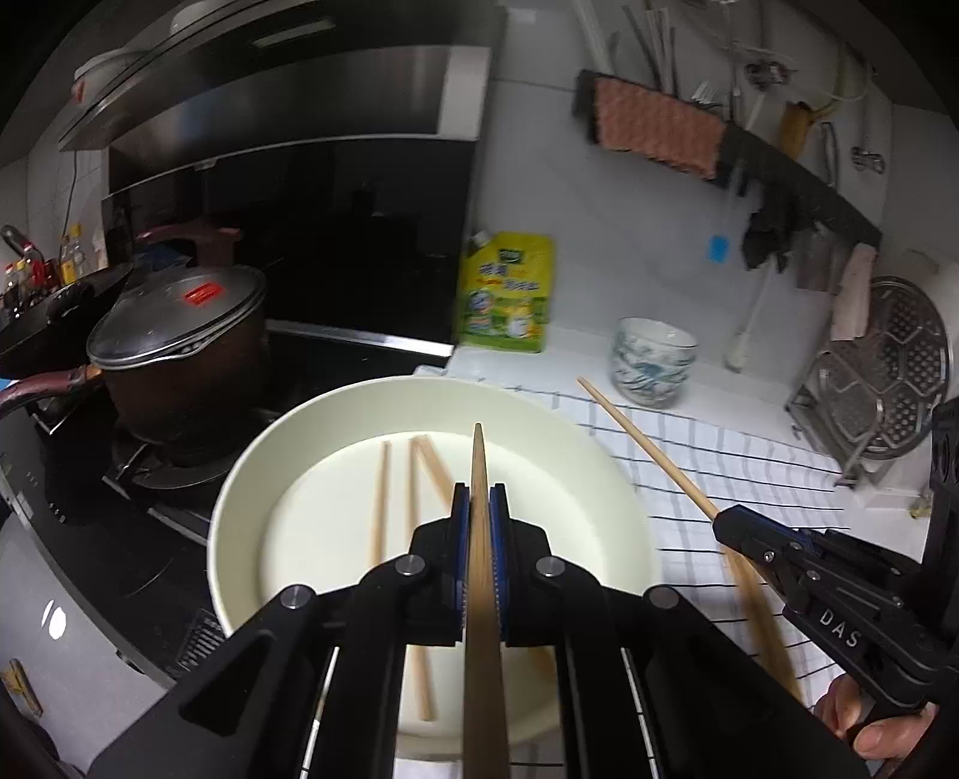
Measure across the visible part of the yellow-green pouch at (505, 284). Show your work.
Real size ≈ 17.7 cm
Edges: (499, 350), (511, 232)
Size in the image = sqrt((511 - 499)^2 + (350 - 232)^2) = 119 px
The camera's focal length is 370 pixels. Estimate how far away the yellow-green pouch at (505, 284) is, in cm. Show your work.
Depth = focal length * real size / size in the image = 370 * 17.7 / 119 = 55.0 cm
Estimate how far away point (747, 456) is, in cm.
40.0
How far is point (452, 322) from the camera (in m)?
0.498
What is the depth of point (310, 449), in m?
0.284
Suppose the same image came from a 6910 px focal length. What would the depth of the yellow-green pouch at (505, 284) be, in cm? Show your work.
Depth = focal length * real size / size in the image = 6910 * 17.7 / 119 = 1027.8 cm
